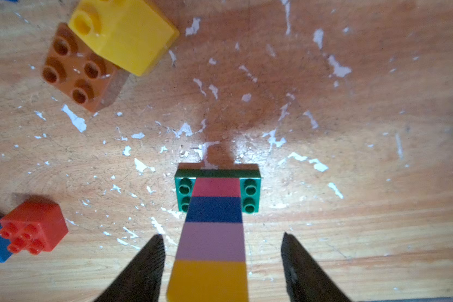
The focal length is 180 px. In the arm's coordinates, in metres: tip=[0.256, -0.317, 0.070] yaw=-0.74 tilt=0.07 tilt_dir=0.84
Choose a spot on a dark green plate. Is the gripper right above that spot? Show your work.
Dark green plate: at (250, 196)
Spot straight below the gripper: (220, 242)
Gap right in the picture ≈ 0.023 m
Gap up in the picture ≈ -0.006 m, ignoring height (the point only appears above the landing spot because of the viewpoint)
Picture right, in the arm's axes = (cos(yaw), sin(yaw)) = (cos(-0.74), sin(-0.74)) = (0.738, -0.674)
Picture up, in the arm's axes = (-sin(yaw), cos(yaw)) = (0.674, 0.738)
Move = gap right × picture right + gap up × picture up = 0.023 × (0.738, -0.674) + (-0.006) × (0.674, 0.738) = (0.013, -0.020) m
Goal = tip + move = (0.256, -0.317) + (0.013, -0.020) = (0.269, -0.337) m
Distance to move = √(0.013² + (-0.020)²) = 0.024 m
Lined up (within 0.02 m)? 0.024 ≥ 0.02, so no
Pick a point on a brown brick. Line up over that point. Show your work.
Brown brick: at (78, 68)
Spot straight below the gripper: (220, 242)
Gap right in the picture ≈ -0.074 m
Gap up in the picture ≈ 0.078 m
Picture right, in the arm's axes = (cos(yaw), sin(yaw)) = (cos(-0.74), sin(-0.74)) = (0.738, -0.674)
Picture up, in the arm's axes = (-sin(yaw), cos(yaw)) = (0.674, 0.738)
Move = gap right × picture right + gap up × picture up = -0.074 × (0.738, -0.674) + 0.078 × (0.674, 0.738) = (-0.002, 0.107) m
Goal = tip + move = (0.256, -0.317) + (-0.002, 0.107) = (0.254, -0.210) m
Distance to move = √((-0.002)² + 0.107²) = 0.107 m
Lined up already (within 0.02 m)? 0.107 ≥ 0.02, so no
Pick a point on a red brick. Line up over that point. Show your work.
Red brick: at (32, 227)
Spot straight below the gripper: (220, 242)
Gap right in the picture ≈ -0.148 m
Gap up in the picture ≈ -0.032 m, ignoring height (the point only appears above the landing spot because of the viewpoint)
Picture right, in the arm's axes = (cos(yaw), sin(yaw)) = (cos(-0.74), sin(-0.74)) = (0.738, -0.674)
Picture up, in the arm's axes = (-sin(yaw), cos(yaw)) = (0.674, 0.738)
Move = gap right × picture right + gap up × picture up = -0.148 × (0.738, -0.674) + (-0.032) × (0.674, 0.738) = (-0.131, 0.076) m
Goal = tip + move = (0.256, -0.317) + (-0.131, 0.076) = (0.125, -0.241) m
Distance to move = √((-0.131)² + 0.076²) = 0.151 m
Lined up already (within 0.02 m)? 0.151 ≥ 0.02, so no
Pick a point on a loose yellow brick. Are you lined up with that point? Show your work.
Loose yellow brick: at (123, 26)
Spot straight below the gripper: (220, 242)
Gap right in the picture ≈ -0.043 m
Gap up in the picture ≈ 0.096 m
Picture right, in the arm's axes = (cos(yaw), sin(yaw)) = (cos(-0.74), sin(-0.74)) = (0.738, -0.674)
Picture up, in the arm's axes = (-sin(yaw), cos(yaw)) = (0.674, 0.738)
Move = gap right × picture right + gap up × picture up = -0.043 × (0.738, -0.674) + 0.096 × (0.674, 0.738) = (0.033, 0.100) m
Goal = tip + move = (0.256, -0.317) + (0.033, 0.100) = (0.289, -0.217) m
Distance to move = √(0.033² + 0.100²) = 0.105 m
Lined up (within 0.02 m)? 0.105 ≥ 0.02, so no
